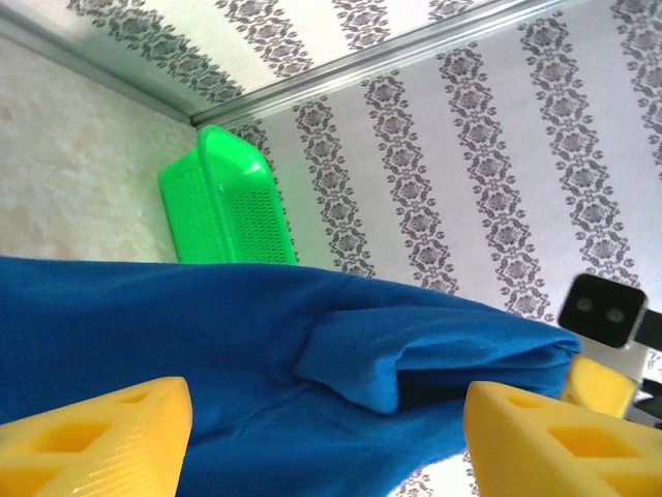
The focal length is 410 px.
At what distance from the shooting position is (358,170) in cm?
73.9

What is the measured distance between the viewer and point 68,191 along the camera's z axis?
1.378 ft

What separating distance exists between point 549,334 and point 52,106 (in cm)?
49.9

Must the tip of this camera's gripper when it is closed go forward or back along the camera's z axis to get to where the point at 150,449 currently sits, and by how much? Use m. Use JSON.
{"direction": "back", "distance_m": 0.019}

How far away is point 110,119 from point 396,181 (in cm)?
45.5

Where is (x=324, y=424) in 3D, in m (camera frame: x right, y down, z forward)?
(0.000, 0.068, 0.161)

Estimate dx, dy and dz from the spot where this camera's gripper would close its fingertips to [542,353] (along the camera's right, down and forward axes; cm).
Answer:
(9.7, 1.1, 8.6)

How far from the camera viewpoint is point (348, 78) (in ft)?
2.38

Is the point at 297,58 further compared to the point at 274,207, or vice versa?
the point at 274,207

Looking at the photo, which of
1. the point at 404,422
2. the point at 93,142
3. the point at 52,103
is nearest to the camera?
the point at 404,422

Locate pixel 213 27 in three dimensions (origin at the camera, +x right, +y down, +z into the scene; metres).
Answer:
(-0.148, -0.300, 0.540)

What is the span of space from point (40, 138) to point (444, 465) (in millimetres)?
765

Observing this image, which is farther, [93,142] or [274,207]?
[274,207]

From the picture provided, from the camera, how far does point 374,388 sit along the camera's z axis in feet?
0.48

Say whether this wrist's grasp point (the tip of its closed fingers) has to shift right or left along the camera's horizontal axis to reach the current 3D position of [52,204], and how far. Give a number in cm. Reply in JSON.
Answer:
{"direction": "left", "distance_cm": 26.8}

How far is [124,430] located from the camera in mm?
68

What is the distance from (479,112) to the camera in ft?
2.24

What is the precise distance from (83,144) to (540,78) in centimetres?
67.8

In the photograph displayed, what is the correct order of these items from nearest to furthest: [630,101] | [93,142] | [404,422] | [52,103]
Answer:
[404,422], [52,103], [93,142], [630,101]

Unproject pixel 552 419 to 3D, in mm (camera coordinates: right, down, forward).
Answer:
(41, 30, 72)

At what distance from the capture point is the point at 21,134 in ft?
1.25

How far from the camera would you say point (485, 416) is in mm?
83

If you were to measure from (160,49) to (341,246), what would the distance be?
421 mm

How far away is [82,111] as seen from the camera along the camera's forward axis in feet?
1.53

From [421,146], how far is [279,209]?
10.98 inches

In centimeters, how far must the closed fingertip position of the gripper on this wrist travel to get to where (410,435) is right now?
8.2
